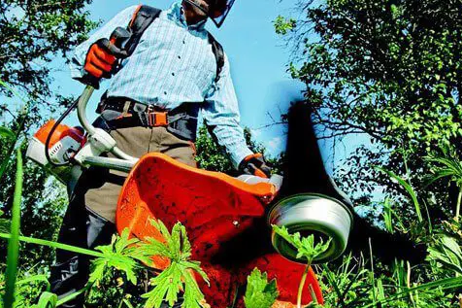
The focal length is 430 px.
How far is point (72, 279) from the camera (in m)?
1.804
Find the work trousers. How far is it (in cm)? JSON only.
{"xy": [102, 207], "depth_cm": 174.4}
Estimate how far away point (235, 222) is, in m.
1.172
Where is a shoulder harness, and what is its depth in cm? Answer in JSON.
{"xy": [148, 18], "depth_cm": 209.3}
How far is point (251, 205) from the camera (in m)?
1.123
